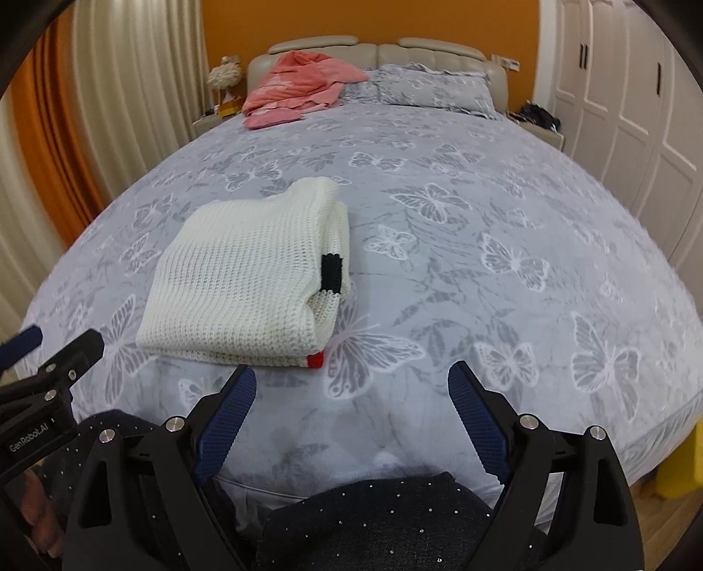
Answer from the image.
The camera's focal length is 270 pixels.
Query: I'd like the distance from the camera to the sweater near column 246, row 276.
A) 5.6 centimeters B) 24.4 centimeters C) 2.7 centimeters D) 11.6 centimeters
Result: B)
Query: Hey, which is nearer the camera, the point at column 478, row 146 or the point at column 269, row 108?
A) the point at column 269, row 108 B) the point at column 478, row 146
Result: B)
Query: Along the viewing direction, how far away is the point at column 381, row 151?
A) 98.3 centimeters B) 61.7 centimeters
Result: B)
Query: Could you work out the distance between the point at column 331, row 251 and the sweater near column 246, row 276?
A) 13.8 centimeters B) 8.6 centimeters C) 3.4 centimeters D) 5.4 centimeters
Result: B)
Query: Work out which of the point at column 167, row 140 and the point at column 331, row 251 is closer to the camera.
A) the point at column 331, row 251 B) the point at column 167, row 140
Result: A)
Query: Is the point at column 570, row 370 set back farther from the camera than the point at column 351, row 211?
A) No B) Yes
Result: A)
